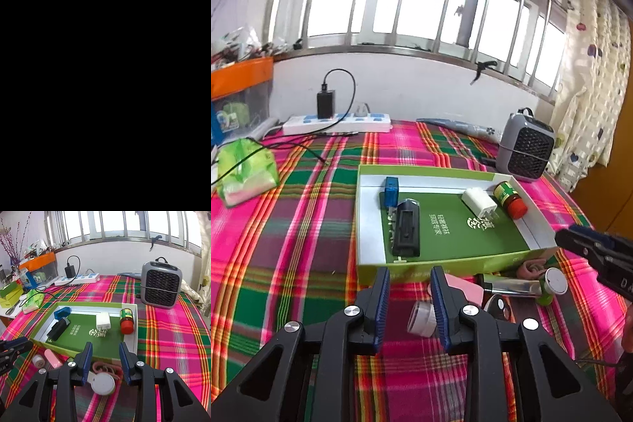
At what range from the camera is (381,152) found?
336 millimetres

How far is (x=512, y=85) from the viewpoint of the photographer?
23.56 inches

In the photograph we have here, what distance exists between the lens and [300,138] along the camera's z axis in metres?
0.351

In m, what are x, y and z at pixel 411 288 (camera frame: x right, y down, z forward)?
(-0.009, 0.070, 0.171)

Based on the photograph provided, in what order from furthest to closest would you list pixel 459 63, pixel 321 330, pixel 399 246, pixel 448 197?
pixel 459 63
pixel 448 197
pixel 399 246
pixel 321 330

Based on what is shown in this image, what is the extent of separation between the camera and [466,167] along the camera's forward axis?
36.4cm

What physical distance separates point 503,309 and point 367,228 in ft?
0.525

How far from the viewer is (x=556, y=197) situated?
14.95 inches

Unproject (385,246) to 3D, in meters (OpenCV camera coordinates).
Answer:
(-0.037, 0.035, 0.197)

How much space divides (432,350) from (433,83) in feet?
2.247

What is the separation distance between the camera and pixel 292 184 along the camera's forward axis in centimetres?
24.1

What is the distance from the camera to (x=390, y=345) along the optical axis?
5.08 inches

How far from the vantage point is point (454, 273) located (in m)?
0.176

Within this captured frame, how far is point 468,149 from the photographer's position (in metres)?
0.448

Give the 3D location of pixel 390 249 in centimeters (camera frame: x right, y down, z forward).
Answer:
(-3.1, 3.9, 19.5)

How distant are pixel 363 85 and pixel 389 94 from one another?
0.092 metres

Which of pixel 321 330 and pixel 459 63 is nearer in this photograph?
pixel 321 330

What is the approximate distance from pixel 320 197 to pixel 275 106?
53.9 cm

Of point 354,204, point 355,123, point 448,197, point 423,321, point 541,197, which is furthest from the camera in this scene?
point 355,123

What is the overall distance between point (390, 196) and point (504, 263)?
13.9 centimetres

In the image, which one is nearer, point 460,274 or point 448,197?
point 460,274

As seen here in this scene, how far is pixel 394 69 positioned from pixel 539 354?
68.5 cm

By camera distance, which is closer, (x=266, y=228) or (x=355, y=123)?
(x=266, y=228)
